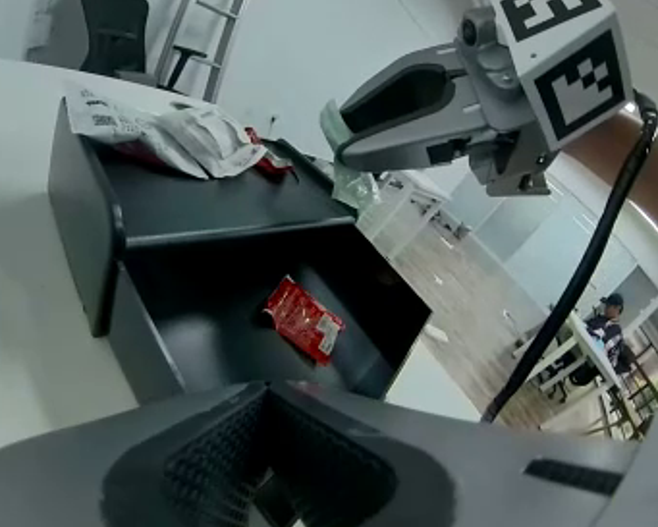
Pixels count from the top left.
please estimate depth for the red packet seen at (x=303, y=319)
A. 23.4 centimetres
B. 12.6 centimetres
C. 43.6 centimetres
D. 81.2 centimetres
A.

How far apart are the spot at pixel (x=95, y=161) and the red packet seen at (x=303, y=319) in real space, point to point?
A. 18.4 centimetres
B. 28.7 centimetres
A.

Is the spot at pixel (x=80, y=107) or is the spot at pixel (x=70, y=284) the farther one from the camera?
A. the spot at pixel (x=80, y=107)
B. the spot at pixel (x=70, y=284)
B.

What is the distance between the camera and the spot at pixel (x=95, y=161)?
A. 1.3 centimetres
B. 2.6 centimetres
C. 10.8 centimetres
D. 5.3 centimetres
C.

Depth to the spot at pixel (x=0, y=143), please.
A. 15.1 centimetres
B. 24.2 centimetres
A.

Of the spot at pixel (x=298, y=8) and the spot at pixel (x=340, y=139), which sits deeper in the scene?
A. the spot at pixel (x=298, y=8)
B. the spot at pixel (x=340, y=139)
A.

